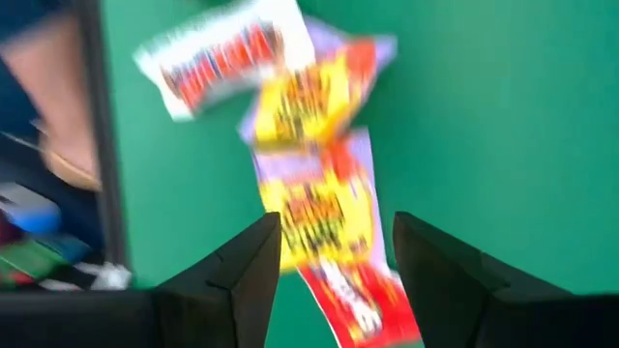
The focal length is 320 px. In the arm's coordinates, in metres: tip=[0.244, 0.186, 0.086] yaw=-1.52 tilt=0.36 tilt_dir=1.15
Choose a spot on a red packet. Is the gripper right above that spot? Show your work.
Red packet: at (358, 290)
Spot straight below the gripper: (371, 178)
Error right in the image ~ -0.005 m
Error up in the image ~ -0.073 m
Image right, in the arm's axes = (cos(yaw), sin(yaw)) = (cos(-1.52), sin(-1.52)) = (0.051, -0.999)
Image up, in the arm's axes = (-sin(yaw), cos(yaw)) = (0.999, 0.051)
Move = error right * image right + error up * image up = -0.005 * (0.051, -0.999) + (-0.073) * (0.999, 0.051) = (-0.073, 0.001) m
New position = tip + move = (0.244, 0.186) + (-0.073, 0.001) = (0.171, 0.187) m
Distance to move = sqrt((-0.073)**2 + 0.001**2) = 0.073 m
Lined up (within 0.02 m)? 0.073 >= 0.02, so no
